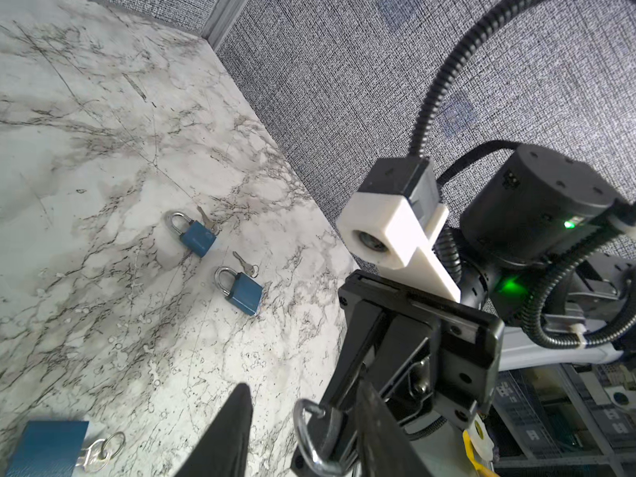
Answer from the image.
- To back off from the blue padlock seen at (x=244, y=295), should the gripper head right or left in the camera's view?
- Right
- When packing items in order from the camera's right side to its left side, would the gripper be packed after the blue padlock?
- No
- Taking the gripper as zero, is the silver key seen at (x=249, y=269)'s sideways error toward the camera's left or right?
- Left
